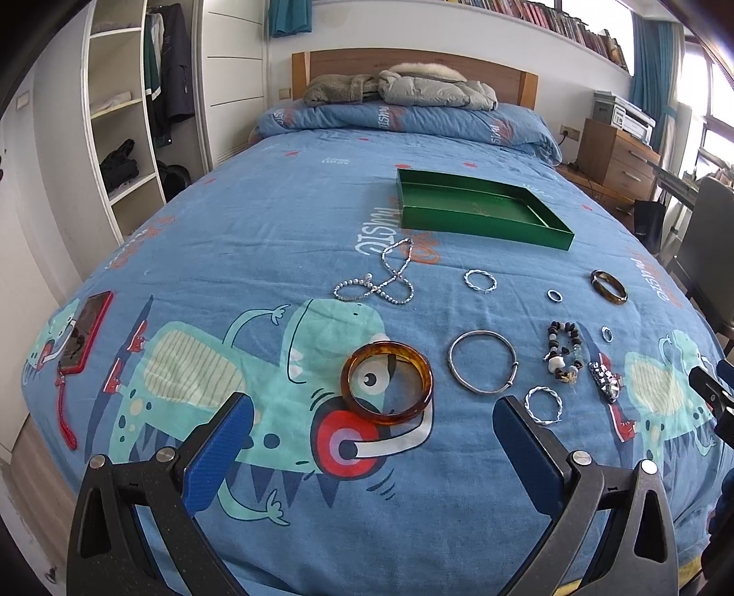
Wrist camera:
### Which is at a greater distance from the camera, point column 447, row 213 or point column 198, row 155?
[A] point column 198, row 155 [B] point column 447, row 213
[A]

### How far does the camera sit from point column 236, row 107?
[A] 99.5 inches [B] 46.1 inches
[B]

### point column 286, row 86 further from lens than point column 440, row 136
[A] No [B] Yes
[B]

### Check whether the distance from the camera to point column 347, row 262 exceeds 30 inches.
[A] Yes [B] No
[B]

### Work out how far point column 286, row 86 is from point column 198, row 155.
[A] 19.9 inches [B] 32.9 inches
[B]

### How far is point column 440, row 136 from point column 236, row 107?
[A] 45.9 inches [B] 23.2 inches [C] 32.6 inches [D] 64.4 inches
[A]

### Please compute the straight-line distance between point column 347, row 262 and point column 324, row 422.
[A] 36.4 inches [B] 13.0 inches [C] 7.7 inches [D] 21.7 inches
[C]

